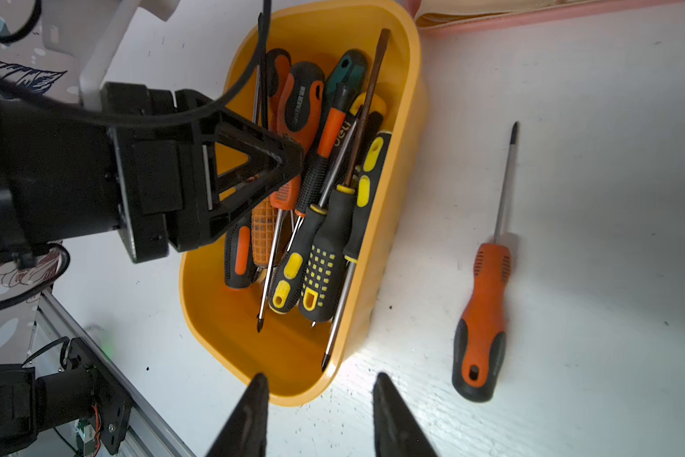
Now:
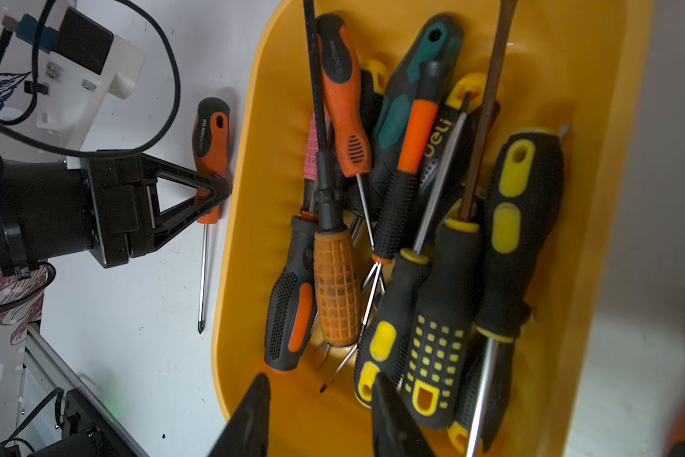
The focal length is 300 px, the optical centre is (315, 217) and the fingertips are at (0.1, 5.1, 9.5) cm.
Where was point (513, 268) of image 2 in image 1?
[365, 215]
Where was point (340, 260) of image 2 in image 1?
[265, 207]
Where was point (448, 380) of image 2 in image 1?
[324, 287]
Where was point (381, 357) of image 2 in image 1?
[291, 276]
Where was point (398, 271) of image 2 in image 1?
[307, 219]
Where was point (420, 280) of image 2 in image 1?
[319, 224]
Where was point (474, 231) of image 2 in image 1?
[351, 193]
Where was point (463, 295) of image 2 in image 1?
[339, 233]
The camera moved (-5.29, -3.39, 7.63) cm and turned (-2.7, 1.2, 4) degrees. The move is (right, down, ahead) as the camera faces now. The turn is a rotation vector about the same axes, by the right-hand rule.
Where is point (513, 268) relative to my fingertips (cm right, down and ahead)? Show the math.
Same point in image 1: (365, 215)
Lens distortion: small
Without the rotation = (365, 215) rotated by (2.7, -1.2, -4) degrees = (358, 198)
Disparity in x = 358 - 513 = -155 px
Pixels from centre = 358 - 315 = 43 px
Depth = (focal length * move right - pixels from centre * move ahead) / disparity = (300 * (-5.29) - 43 * 7.63) / (-155) = (-1587 - 328.09) / (-155) = -1915.09 / (-155) = 12.4 cm
Right of the camera = (x - centre x) * depth / focal length = (513 - 315) * 12.4 / 300 = 8.2 cm
Down from the camera = (y - centre y) * depth / focal length = (268 - 217) * 12.4 / 300 = 2.1 cm
From the fingertips = (right, down, depth) - fingertips = (8.2, 2.1, 12.4) - (0.1, 5.1, 9.5) = (8.1, -3.0, 2.9) cm
Is that point where the fingertips would close? no
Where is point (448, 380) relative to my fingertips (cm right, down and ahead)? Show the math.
Same point in image 1: (324, 287)
Lens distortion: small
Without the rotation = (324, 287) rotated by (2.7, -1.2, -4) degrees = (322, 272)
Disparity in x = 322 - 448 = -126 px
Pixels from centre = 322 - 315 = 7 px
Depth = (focal length * move right - pixels from centre * move ahead) / disparity = (300 * (-5.29) - 7 * 7.63) / (-126) = (-1587 - 53.41) / (-126) = -1640.41 / (-126) = 13.0 cm
Right of the camera ≈ 5.8 cm
Down from the camera ≈ 6.6 cm
From the fingertips = (right, down, depth) - fingertips = (5.8, 6.6, 13.0) - (0.1, 5.1, 9.5) = (5.7, 1.5, 3.5) cm
Is that point where the fingertips would close? no
